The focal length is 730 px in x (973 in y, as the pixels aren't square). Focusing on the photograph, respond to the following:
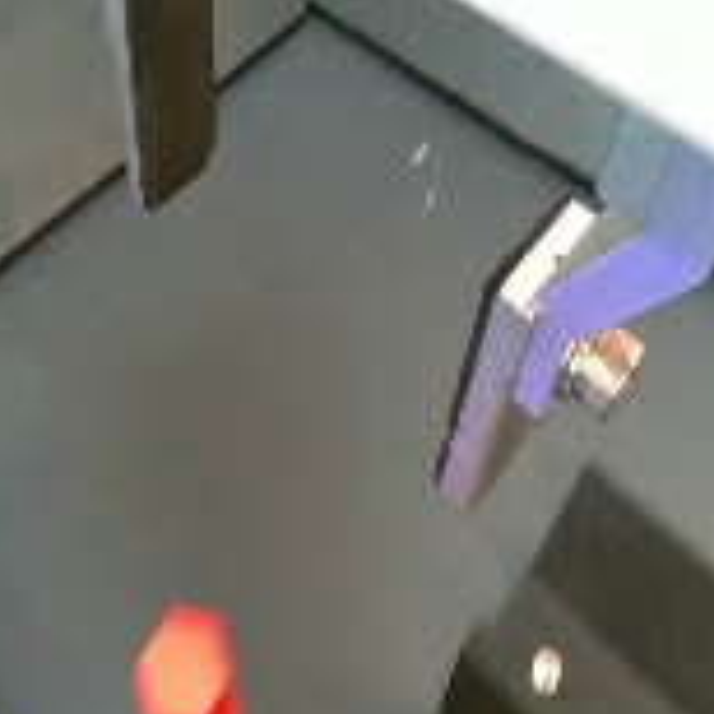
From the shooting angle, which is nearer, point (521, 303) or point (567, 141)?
point (521, 303)

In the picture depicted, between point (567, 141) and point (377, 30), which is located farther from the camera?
point (377, 30)

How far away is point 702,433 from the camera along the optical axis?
0.341 m

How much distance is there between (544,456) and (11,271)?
0.897ft

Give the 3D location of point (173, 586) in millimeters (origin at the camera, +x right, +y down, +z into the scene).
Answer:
(-74, 70, 284)

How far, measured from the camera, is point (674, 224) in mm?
99

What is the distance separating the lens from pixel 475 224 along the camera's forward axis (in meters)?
0.401

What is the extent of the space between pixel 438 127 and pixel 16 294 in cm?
24.7

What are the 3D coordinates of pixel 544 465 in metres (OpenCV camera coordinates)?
(0.081, 0.036, 0.327)

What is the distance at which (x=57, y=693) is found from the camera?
0.257 m

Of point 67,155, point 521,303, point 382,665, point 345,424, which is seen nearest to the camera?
point 521,303

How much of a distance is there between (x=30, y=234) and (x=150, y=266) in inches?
2.60

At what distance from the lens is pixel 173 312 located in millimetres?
357

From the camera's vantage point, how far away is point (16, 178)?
36.5 cm

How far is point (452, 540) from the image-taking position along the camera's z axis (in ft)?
0.999

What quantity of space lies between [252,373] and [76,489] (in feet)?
0.296

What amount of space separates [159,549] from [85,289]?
125 mm

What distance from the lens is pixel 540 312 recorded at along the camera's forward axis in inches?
4.47

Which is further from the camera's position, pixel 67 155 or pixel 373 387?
pixel 67 155

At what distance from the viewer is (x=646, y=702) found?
0.885 feet

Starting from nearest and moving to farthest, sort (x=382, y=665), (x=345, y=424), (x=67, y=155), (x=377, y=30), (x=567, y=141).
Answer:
1. (x=382, y=665)
2. (x=345, y=424)
3. (x=67, y=155)
4. (x=567, y=141)
5. (x=377, y=30)

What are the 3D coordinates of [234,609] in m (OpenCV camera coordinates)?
(-0.049, 0.075, 0.281)

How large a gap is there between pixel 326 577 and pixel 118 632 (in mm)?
85
